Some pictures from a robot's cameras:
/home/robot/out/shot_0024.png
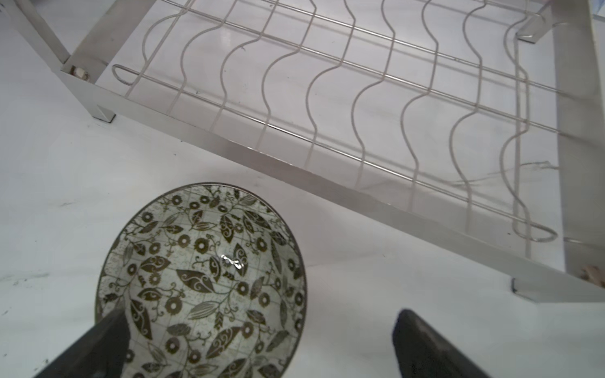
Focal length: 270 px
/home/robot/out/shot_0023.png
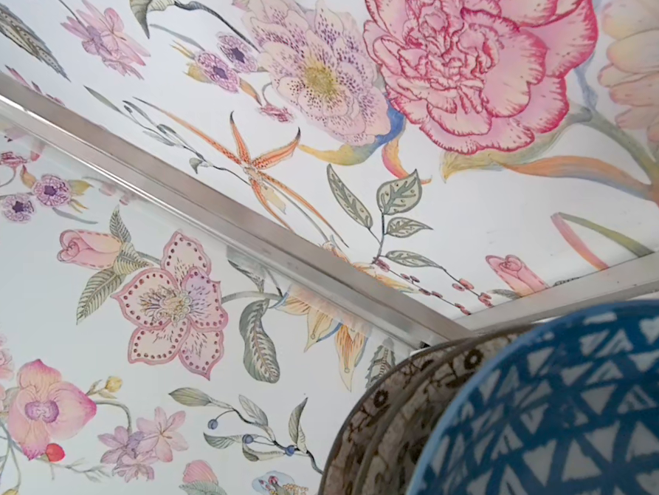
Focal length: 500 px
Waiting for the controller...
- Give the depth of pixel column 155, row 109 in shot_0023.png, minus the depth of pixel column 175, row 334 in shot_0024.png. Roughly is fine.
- 36cm
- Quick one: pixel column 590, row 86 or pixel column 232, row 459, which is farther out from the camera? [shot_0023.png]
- pixel column 232, row 459
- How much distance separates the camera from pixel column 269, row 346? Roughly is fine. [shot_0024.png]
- 17cm
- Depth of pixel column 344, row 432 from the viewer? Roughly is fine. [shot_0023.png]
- 15cm
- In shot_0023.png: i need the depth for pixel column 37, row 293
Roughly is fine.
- 65cm
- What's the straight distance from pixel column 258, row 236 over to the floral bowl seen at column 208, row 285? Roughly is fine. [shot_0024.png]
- 5cm
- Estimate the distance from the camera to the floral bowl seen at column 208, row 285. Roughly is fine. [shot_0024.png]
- 19cm
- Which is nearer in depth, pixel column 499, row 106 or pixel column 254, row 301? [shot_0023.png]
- pixel column 499, row 106
